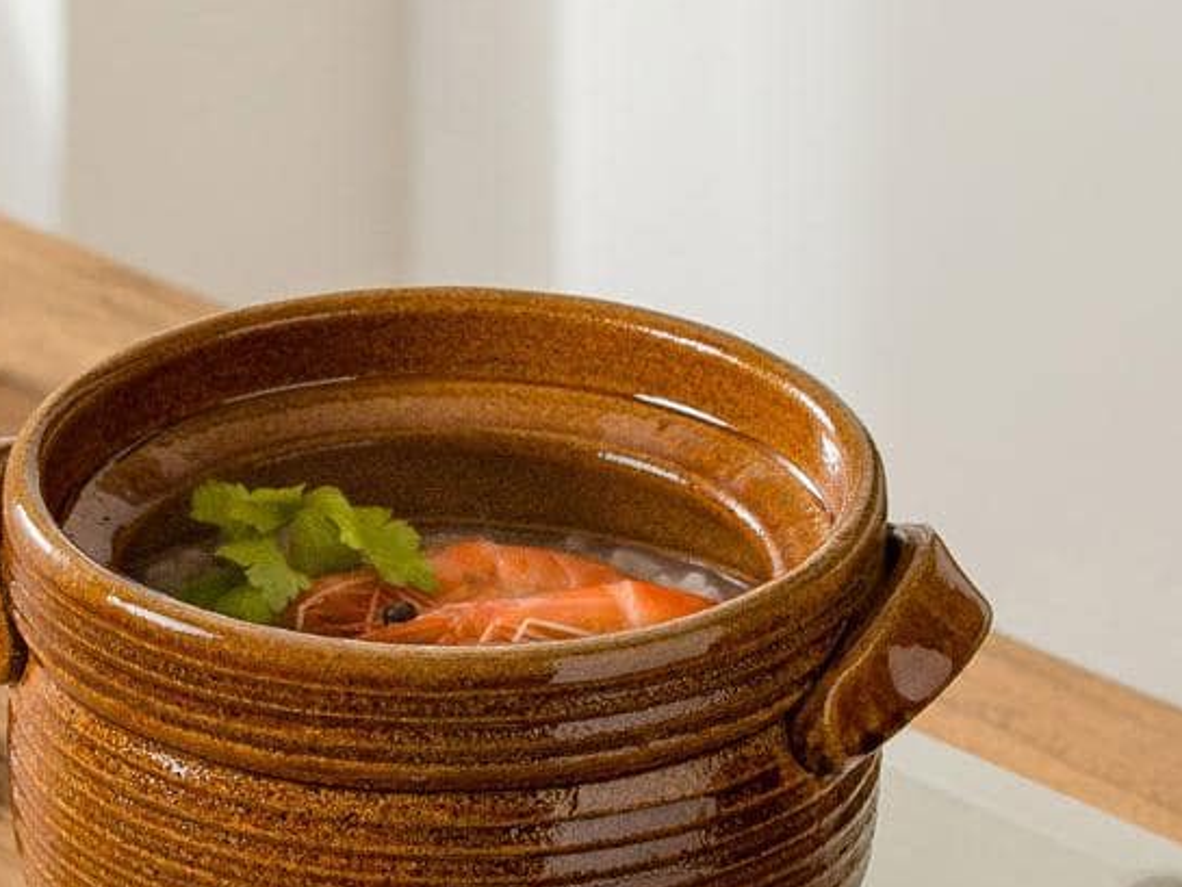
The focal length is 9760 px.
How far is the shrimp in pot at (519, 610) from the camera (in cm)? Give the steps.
Edge pixels: (368, 639), (702, 595)
Actual size ≈ 8.1 cm
Size in pixels = √((702 - 368)² + (639 - 595)²) = 337 px
Depth = focal length × actual size / size in pixels = 9760 × 8.1 / 337 = 234.6 cm
